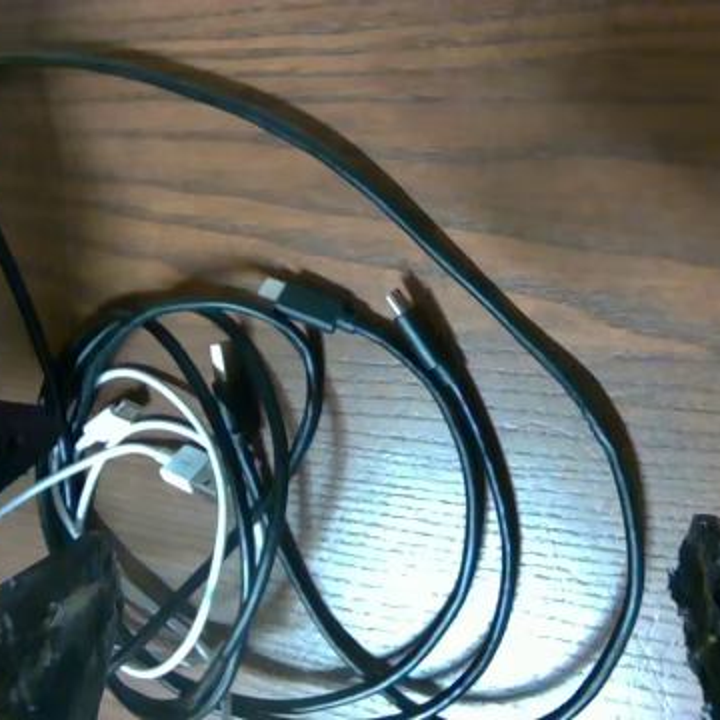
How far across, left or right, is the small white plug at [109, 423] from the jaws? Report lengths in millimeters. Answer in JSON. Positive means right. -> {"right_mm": -100}
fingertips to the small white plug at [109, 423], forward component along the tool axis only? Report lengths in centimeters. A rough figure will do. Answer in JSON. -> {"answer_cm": 13}
